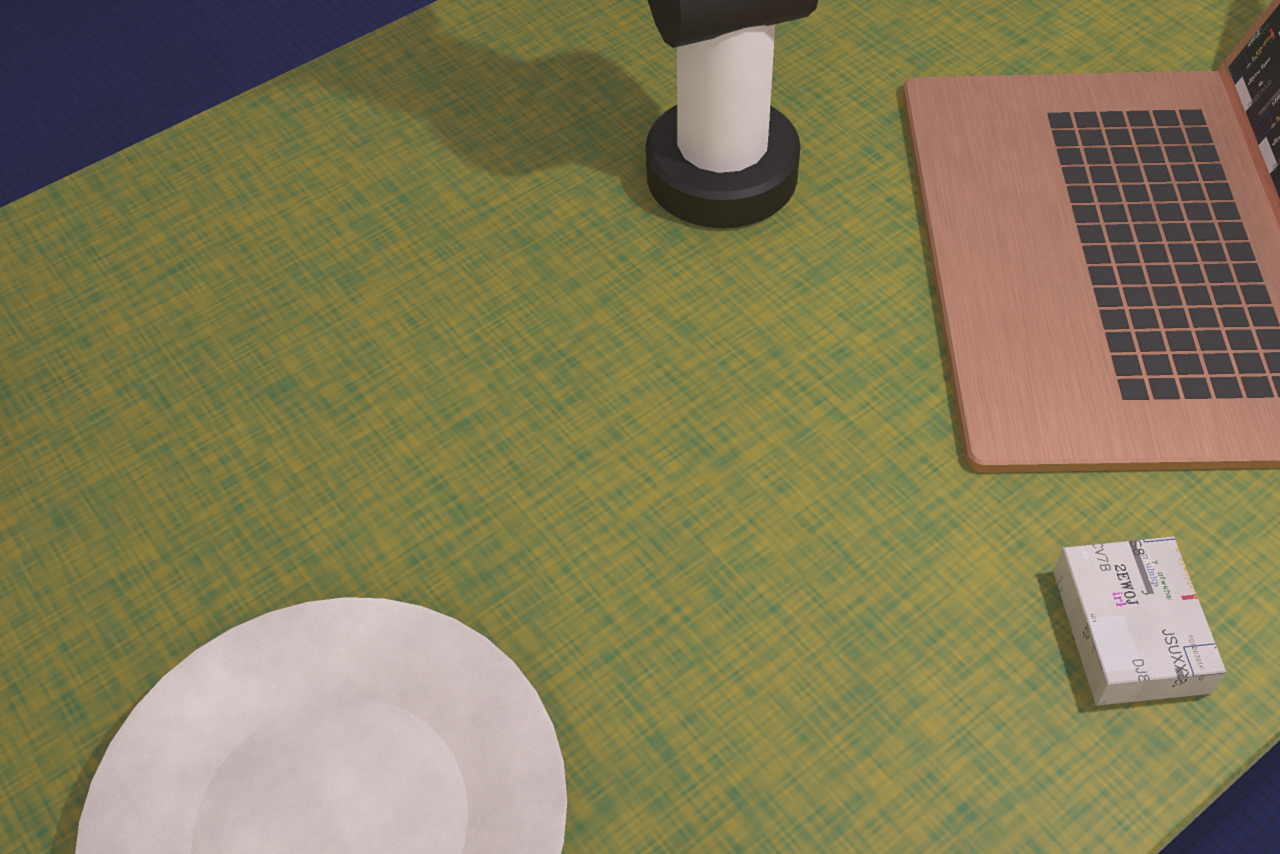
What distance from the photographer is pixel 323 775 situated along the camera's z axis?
725 mm

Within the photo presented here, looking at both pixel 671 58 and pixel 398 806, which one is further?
pixel 671 58

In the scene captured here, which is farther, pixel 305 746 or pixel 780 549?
pixel 780 549

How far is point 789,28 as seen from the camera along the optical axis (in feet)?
3.567

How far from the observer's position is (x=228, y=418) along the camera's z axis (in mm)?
872

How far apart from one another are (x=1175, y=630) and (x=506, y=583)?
1.210ft

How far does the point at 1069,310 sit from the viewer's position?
891mm

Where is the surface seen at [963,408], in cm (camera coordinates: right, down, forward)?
(19.9, -1.1, 84.7)

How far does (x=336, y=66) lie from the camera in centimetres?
107.5

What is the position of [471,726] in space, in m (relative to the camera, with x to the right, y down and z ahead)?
(-0.090, 0.160, 0.734)

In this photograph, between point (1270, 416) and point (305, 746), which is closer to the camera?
point (305, 746)

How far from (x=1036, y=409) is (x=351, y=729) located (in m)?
0.447

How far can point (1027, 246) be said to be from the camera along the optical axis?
3.035 feet

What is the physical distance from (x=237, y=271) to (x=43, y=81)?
163.6cm

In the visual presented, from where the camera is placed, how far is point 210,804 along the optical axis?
2.353ft

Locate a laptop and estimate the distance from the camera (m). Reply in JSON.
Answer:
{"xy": [1109, 261], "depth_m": 0.914}

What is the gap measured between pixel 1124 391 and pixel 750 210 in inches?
10.77

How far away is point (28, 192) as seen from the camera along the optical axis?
2170 mm
